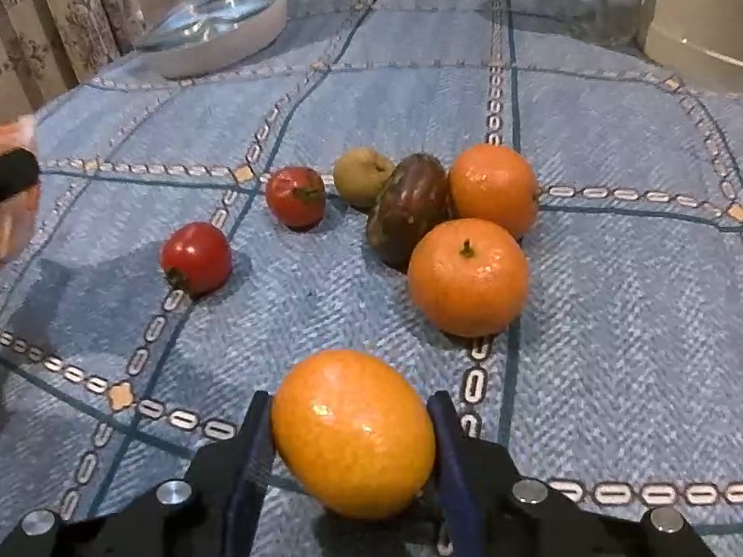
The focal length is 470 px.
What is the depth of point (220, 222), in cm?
21.9
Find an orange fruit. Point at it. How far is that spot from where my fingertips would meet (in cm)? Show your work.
Where the fingertips would meet: at (351, 416), depth ≈ 12.9 cm
Orange fruit: at (354, 436), depth ≈ 9.8 cm
Ahead = object depth - fingertip depth = 9.8 - 12.9 = -3.1 cm
Right of the fingertips ≈ 0.0 cm
Down from the fingertips ≈ -0.4 cm
Straight-line distance = √(ahead² + right² + down²) = √((-3.1)² + 0.0² + (-0.4)²) = 3.1 cm
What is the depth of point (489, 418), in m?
0.136
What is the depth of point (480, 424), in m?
0.135
